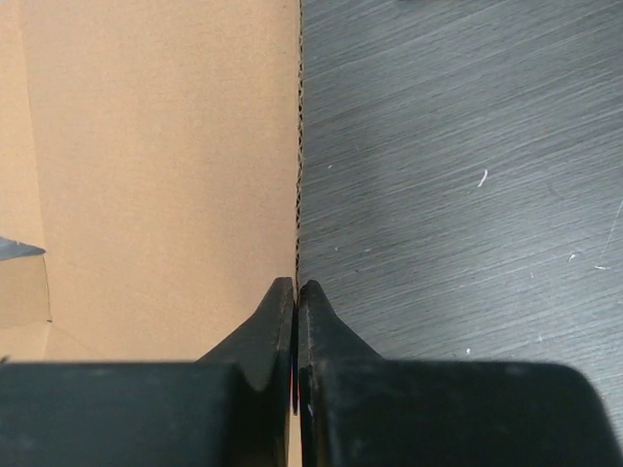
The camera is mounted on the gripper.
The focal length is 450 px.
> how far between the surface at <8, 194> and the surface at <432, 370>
About 36.7 centimetres, straight-line.
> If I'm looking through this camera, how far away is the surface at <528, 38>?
Close to 29.2 centimetres.
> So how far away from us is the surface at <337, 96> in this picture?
31.5 centimetres from the camera.
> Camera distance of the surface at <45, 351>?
It's about 32.8 centimetres away.
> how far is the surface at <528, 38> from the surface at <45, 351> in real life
Straight line: 40.7 centimetres.
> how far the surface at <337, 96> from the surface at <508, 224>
My estimate is 14.4 centimetres.
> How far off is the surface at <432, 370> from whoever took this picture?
Depth: 3.4 centimetres.
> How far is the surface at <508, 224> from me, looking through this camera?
Depth: 28.6 centimetres.
